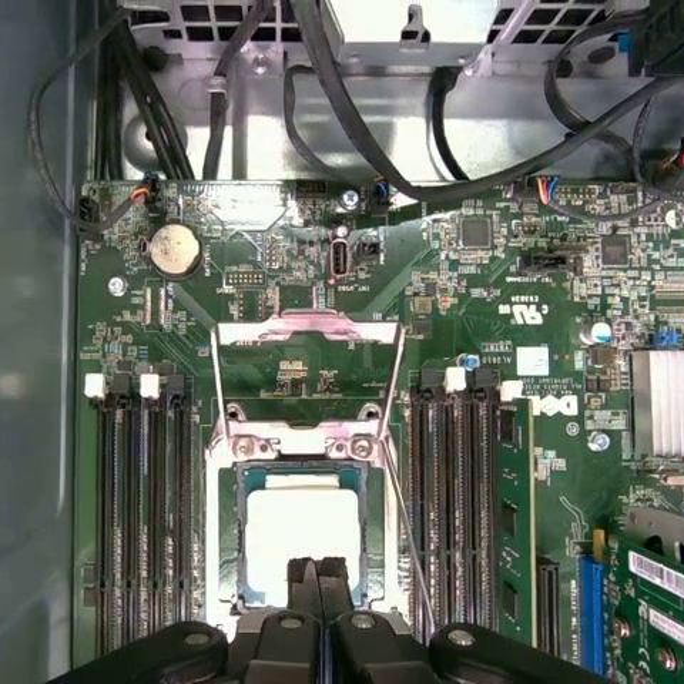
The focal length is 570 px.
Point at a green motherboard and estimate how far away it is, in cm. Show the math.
Pixel: (401, 302)
Opposite edges: (78, 423), (633, 434)
Apparent size = √((633 - 78)² + (434 - 423)²) = 555 px
Actual size ≈ 22.7 cm
Distance from the camera = focal length × actual size / apparent size = 570 × 22.7 / 555 = 23.3 cm
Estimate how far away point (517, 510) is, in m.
0.205
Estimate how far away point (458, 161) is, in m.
0.249
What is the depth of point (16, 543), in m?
0.182
